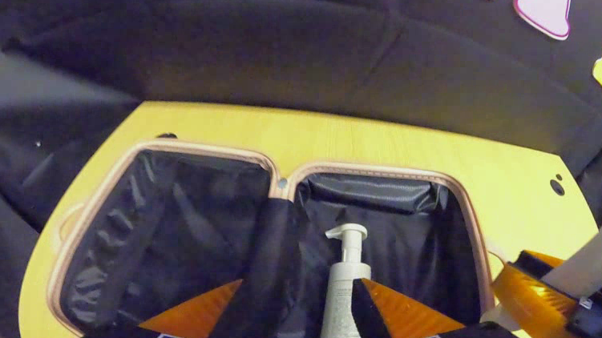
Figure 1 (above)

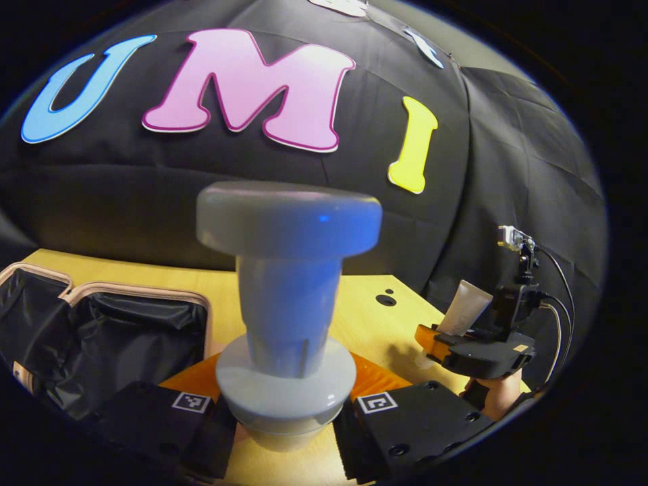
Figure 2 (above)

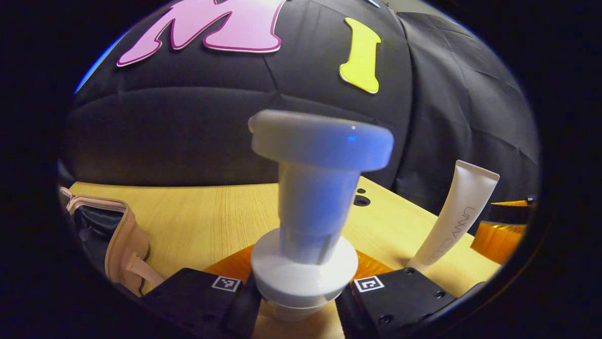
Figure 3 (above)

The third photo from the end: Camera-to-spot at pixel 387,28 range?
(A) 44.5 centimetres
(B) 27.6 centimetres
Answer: (B)
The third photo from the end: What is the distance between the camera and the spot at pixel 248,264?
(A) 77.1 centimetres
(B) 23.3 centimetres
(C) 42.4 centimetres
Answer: (B)
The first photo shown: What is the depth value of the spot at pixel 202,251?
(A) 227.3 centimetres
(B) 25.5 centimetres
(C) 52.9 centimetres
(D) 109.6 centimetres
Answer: (B)
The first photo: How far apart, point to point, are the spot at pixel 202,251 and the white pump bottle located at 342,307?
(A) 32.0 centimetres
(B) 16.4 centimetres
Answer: (B)
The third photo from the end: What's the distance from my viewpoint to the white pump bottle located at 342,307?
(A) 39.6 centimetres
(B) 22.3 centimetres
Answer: (B)
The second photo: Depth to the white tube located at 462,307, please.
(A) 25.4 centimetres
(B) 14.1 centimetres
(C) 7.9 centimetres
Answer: (A)
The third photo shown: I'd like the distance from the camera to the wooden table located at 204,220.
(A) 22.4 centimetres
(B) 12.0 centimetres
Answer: (A)
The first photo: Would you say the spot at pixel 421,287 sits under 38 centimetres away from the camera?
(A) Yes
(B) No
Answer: (A)
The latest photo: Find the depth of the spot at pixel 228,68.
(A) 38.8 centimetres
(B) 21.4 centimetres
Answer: (B)
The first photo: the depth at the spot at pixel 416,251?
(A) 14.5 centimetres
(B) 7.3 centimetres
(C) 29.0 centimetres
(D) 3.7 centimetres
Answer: (C)
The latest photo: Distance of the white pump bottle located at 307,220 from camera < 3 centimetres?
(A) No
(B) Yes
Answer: (A)
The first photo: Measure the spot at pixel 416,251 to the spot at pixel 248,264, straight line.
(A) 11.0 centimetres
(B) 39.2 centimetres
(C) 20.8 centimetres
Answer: (C)
